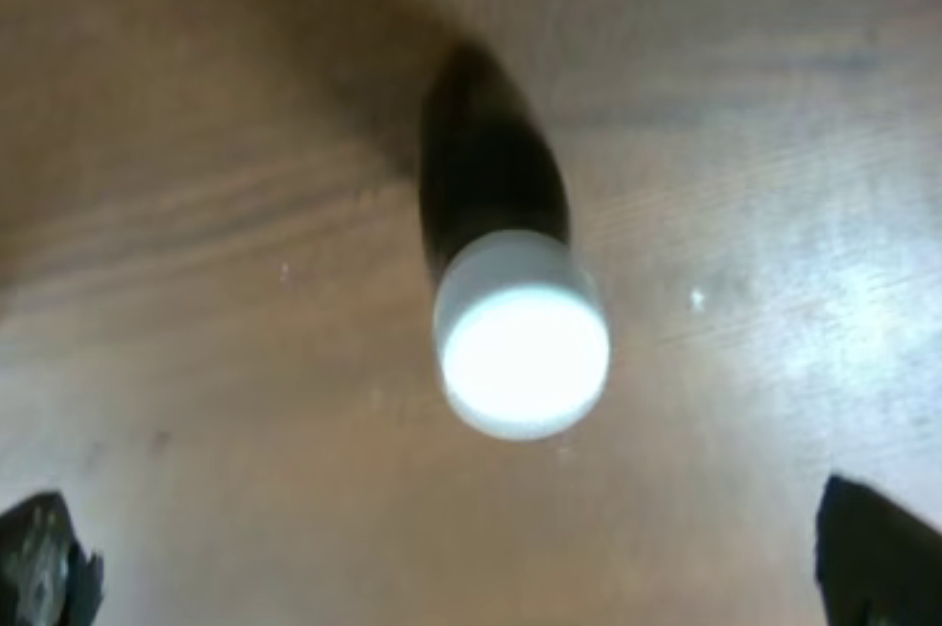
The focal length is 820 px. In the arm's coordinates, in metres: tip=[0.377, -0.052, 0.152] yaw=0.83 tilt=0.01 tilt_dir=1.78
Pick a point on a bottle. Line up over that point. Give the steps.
Bottle: pixel (518, 324)
Where the gripper would land: (413, 137)
Gap right in the picture ≈ 0.016 m
Gap up in the picture ≈ 0.003 m
Picture right, in the arm's axes = (cos(yaw), sin(yaw)) = (cos(0.83), sin(0.83)) = (0.675, 0.738)
Picture up, in the arm's axes = (-sin(yaw), cos(yaw)) = (-0.738, 0.675)
Move = gap right × picture right + gap up × picture up = 0.016 × (0.675, 0.738) + 0.003 × (-0.738, 0.675) = (0.009, 0.014) m
New position = tip + move = (0.377, -0.052) + (0.009, 0.014) = (0.386, -0.038) m
Distance to move = √(0.009² + 0.014²) = 0.017 m
Lined up to begin with (within 0.02 m)? 0.017 < 0.02, so yes
